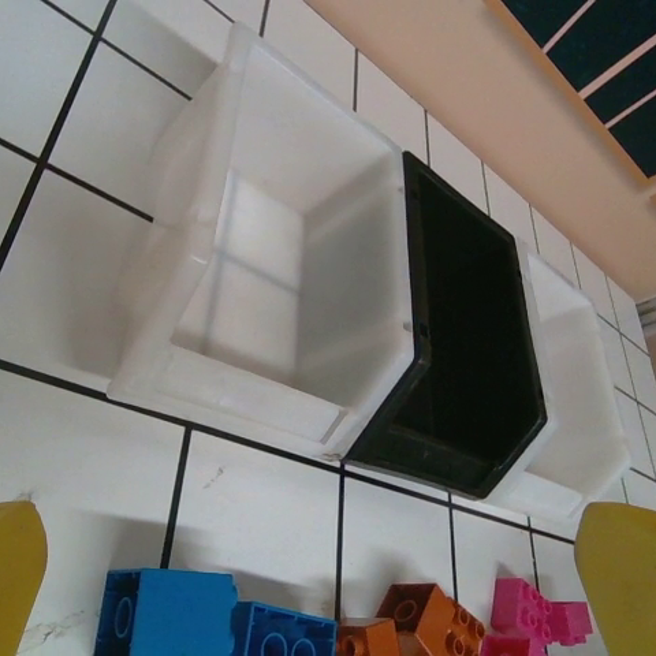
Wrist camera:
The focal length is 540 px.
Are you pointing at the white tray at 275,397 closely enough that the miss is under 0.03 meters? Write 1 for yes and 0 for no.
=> 0
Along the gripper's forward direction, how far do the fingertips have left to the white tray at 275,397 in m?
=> 0.134 meters
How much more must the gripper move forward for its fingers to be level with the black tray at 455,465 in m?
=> 0.177 meters
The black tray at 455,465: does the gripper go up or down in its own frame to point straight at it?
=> down
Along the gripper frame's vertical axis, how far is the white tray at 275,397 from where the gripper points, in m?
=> down: 0.061 meters
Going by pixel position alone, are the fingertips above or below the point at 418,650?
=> above
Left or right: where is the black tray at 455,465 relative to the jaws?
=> right
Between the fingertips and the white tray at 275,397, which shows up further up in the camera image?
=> the white tray at 275,397
